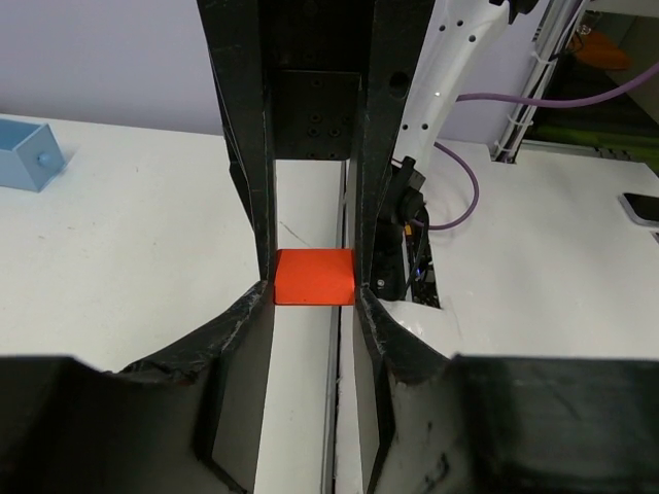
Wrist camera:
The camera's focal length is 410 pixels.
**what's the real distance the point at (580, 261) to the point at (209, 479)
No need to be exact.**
approx 66 cm

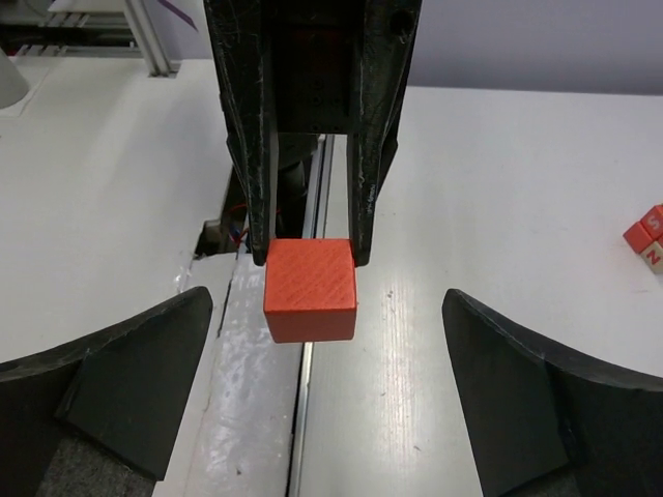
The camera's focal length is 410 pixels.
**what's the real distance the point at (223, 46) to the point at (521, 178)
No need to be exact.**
approx 53 cm

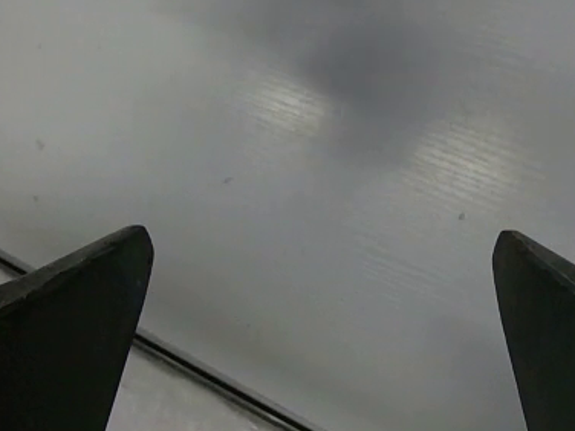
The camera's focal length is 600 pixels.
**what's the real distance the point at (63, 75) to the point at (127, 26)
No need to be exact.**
approx 6 cm

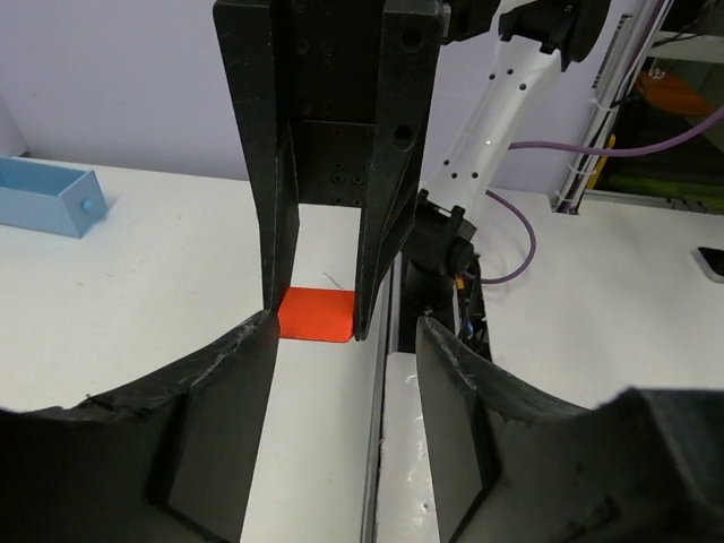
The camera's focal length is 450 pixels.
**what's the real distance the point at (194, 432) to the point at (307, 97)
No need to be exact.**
approx 14 cm

